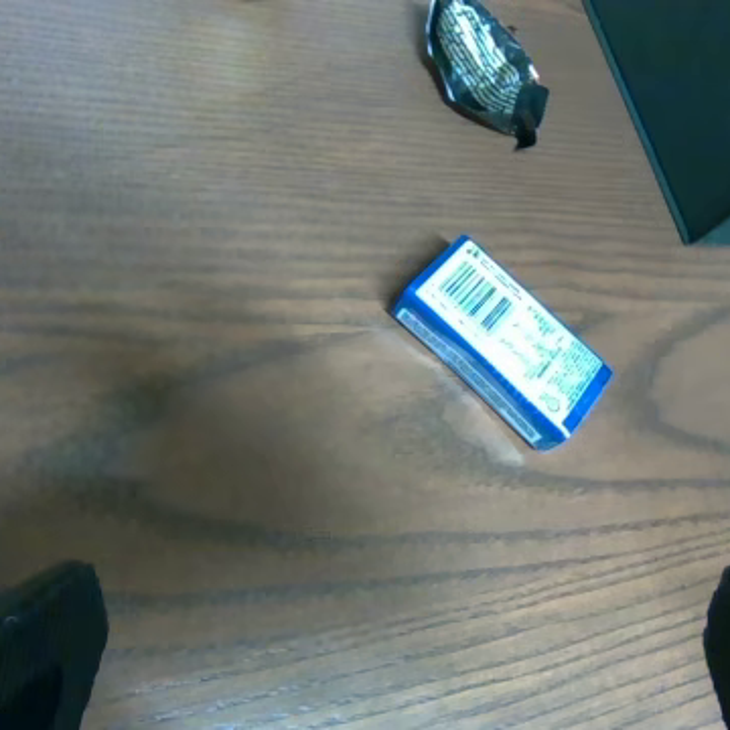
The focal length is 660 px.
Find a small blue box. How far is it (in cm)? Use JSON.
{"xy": [479, 321], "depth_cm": 23.0}
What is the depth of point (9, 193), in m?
0.21
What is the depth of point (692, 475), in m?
0.27
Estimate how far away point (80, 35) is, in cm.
24.3
